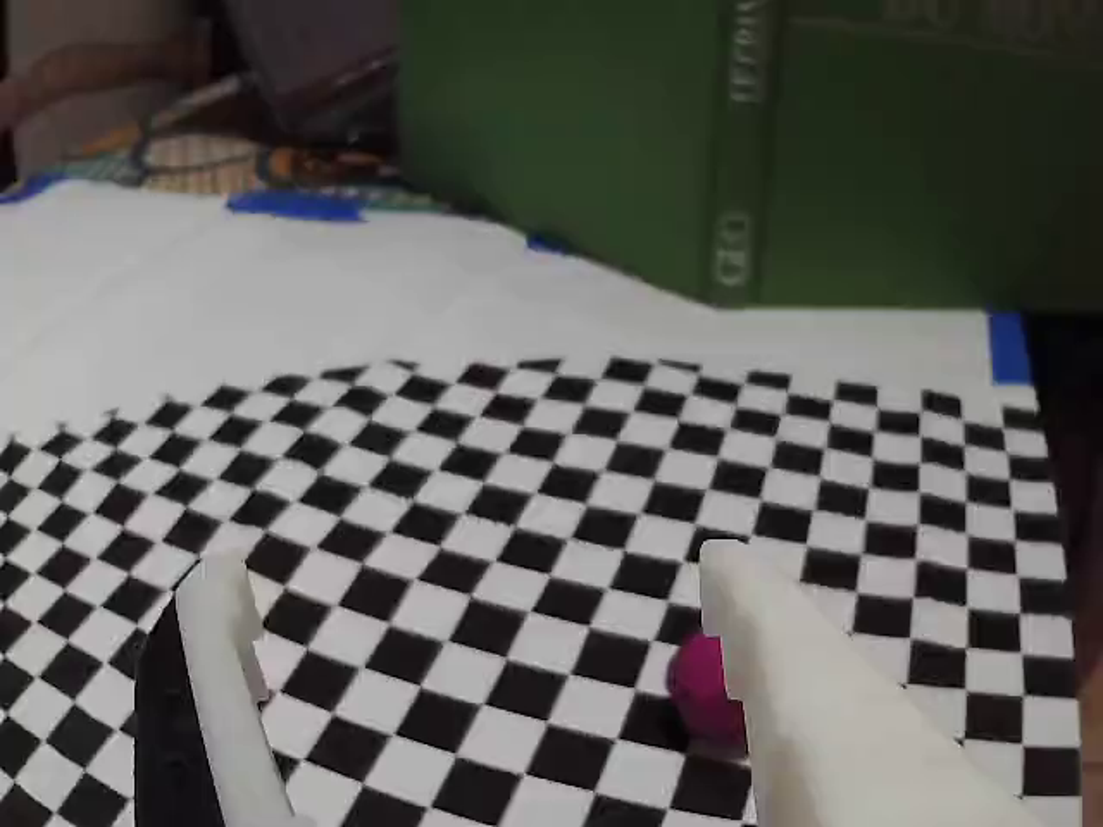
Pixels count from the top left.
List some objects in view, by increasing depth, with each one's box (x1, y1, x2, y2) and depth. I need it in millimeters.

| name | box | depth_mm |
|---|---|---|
| magenta ball | [667, 634, 746, 748] | 237 |
| patterned cloth | [0, 358, 1079, 827] | 298 |
| green book | [400, 0, 1103, 308] | 430 |
| blue tape | [988, 312, 1032, 384] | 439 |
| blue tape | [527, 233, 570, 255] | 533 |
| blue tape | [227, 190, 364, 222] | 581 |
| blue tape | [0, 174, 64, 205] | 652 |
| patterned cloth | [50, 76, 448, 212] | 697 |
| dark laptop | [224, 0, 400, 150] | 729 |

